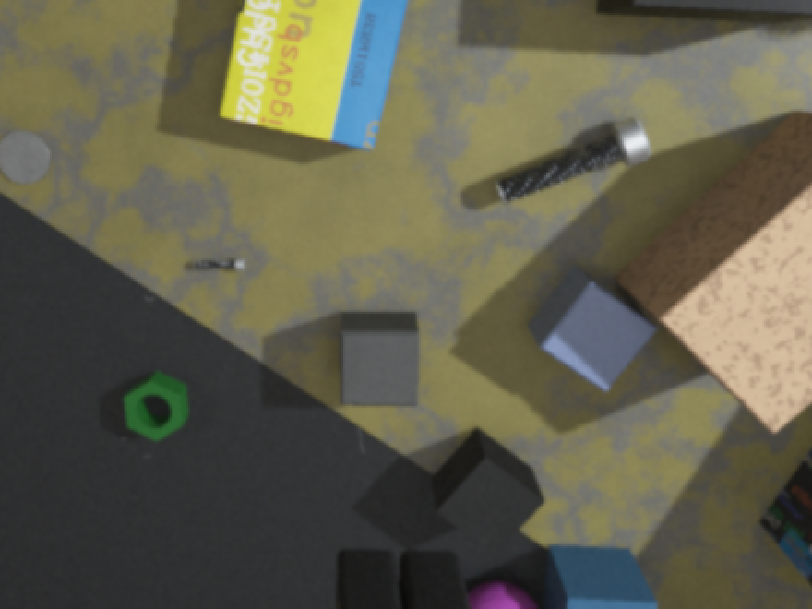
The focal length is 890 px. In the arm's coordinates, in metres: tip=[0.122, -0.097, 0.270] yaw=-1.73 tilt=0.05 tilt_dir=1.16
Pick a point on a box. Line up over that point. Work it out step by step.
Box: pixel (318, 39)
Where the gripper would land: (383, 227)
Offset right in the image: about -0.028 m
Offset up in the image: about 0.080 m
Image right, in the arm's axes = (cos(yaw), sin(yaw)) = (cos(-1.73), sin(-1.73)) = (-0.159, -0.987)
Image up, in the arm's axes = (-sin(yaw), cos(yaw)) = (0.987, -0.159)
Move = offset right * image right + offset up * image up = -0.028 * (-0.159, -0.987) + 0.080 * (0.987, -0.159) = (0.083, 0.015) m
Target = tip + move = (0.122, -0.097) + (0.083, 0.015) = (0.205, -0.082) m
Length of the move = sqrt(0.083^2 + 0.015^2) = 0.084 m
Already lined up (within 0.02 m)? 0.084 >= 0.02, so no
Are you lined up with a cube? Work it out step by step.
Cube: pixel (379, 358)
Where the gripper would land: (383, 227)
Offset right in the image: about 0.000 m
Offset up in the image: about -0.050 m
Image right, in the arm's axes = (cos(yaw), sin(yaw)) = (cos(-1.73), sin(-1.73)) = (-0.159, -0.987)
Image up, in the arm's axes = (-sin(yaw), cos(yaw)) = (0.987, -0.159)
Move = offset right * image right + offset up * image up = 0.000 * (-0.159, -0.987) + (-0.050) * (0.987, -0.159) = (-0.049, 0.008) m
Target = tip + move = (0.122, -0.097) + (-0.049, 0.008) = (0.073, -0.089) m
Length of the move = sqrt((-0.049)^2 + 0.008^2) = 0.050 m
Lined up (within 0.02 m)? 0.050 >= 0.02, so no
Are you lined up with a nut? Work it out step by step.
Nut: pixel (148, 419)
Where the gripper would land: (383, 227)
Offset right in the image: about -0.107 m
Offset up in the image: about -0.093 m
Image right, in the arm's axes = (cos(yaw), sin(yaw)) = (cos(-1.73), sin(-1.73)) = (-0.159, -0.987)
Image up, in the arm's axes = (-sin(yaw), cos(yaw)) = (0.987, -0.159)
Move = offset right * image right + offset up * image up = -0.107 * (-0.159, -0.987) + (-0.093) * (0.987, -0.159) = (-0.075, 0.120) m
Target = tip + move = (0.122, -0.097) + (-0.075, 0.120) = (0.047, 0.023) m
Length of the move = sqrt((-0.075)^2 + 0.120^2) = 0.142 m
Lined up (within 0.02 m)? 0.142 >= 0.02, so no
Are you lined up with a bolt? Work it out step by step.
Bolt: pixel (222, 264)
Where the gripper would land: (383, 227)
Offset right in the image: about -0.071 m
Offset up in the image: about -0.017 m
Image right, in the arm's axes = (cos(yaw), sin(yaw)) = (cos(-1.73), sin(-1.73)) = (-0.159, -0.987)
Image up, in the arm's axes = (-sin(yaw), cos(yaw)) = (0.987, -0.159)
Move = offset right * image right + offset up * image up = -0.071 * (-0.159, -0.987) + (-0.017) * (0.987, -0.159) = (-0.005, 0.073) m
Target = tip + move = (0.122, -0.097) + (-0.005, 0.073) = (0.117, -0.024) m
Length of the move = sqrt((-0.005)^2 + 0.073^2) = 0.073 m
Lined up (within 0.02 m)? 0.073 >= 0.02, so no
